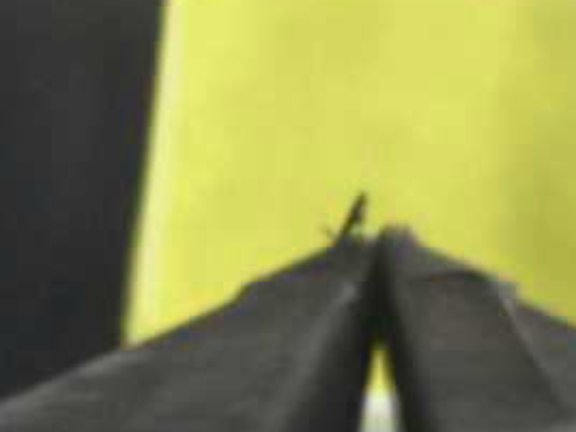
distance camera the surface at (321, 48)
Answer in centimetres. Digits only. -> 42.6
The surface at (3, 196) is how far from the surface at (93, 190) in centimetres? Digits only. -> 2.8
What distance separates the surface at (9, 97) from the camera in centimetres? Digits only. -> 44.0
